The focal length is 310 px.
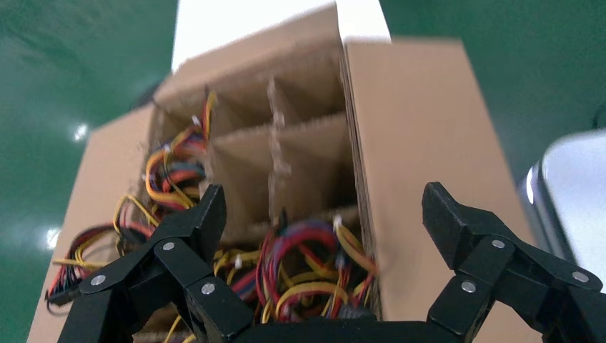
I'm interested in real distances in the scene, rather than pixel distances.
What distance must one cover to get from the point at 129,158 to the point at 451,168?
356mm

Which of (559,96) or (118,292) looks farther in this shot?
(559,96)

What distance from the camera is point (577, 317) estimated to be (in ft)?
0.262

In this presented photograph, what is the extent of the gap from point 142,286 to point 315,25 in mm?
369

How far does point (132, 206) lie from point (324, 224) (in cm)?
21.6

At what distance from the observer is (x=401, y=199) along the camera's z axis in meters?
0.248

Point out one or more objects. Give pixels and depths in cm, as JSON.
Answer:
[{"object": "box wall", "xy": [421, 142], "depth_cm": 26.9}]

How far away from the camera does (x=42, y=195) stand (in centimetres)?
180.8

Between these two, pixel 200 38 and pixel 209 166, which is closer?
pixel 209 166

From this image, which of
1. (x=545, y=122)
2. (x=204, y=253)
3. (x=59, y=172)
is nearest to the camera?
(x=204, y=253)

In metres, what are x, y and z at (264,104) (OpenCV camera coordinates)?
(-0.050, -0.091, 0.401)

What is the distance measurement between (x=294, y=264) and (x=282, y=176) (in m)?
0.086

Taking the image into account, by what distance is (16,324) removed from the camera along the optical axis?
1500 millimetres

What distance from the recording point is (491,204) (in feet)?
0.799

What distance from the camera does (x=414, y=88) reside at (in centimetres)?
29.6

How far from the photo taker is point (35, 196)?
1.816 metres

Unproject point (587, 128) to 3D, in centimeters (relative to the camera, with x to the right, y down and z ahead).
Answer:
(100.3, -16.3, 109.1)

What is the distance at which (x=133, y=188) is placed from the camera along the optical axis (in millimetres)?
351
